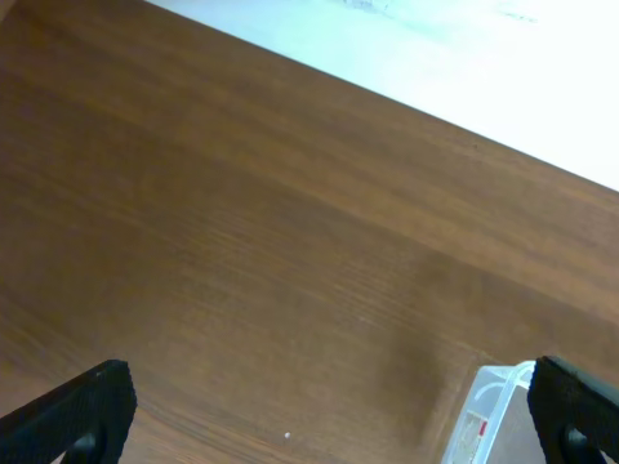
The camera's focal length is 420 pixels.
Q1. What is the depth value of the surface at [489, 188] in cm?
A1. 46.8 centimeters

Q2. Of the two, the surface at [117, 195] and the surface at [35, 438], which is closest to the camera?
A2. the surface at [35, 438]

Q3. Length of the straight line joining the surface at [76, 288] and the surface at [164, 258] in cm?
A3. 9.3 centimeters

Q4. How far do you reckon the surface at [489, 188] is from the surface at [117, 195] in cm?
A4. 41.5 centimeters

Q5. In this picture, how far from the camera is the surface at [164, 258] in cm?
A5. 45.2 centimeters

Q6. Where along the depth axis is the surface at [76, 288], counting from the camera in cm?
A6. 44.5 centimeters

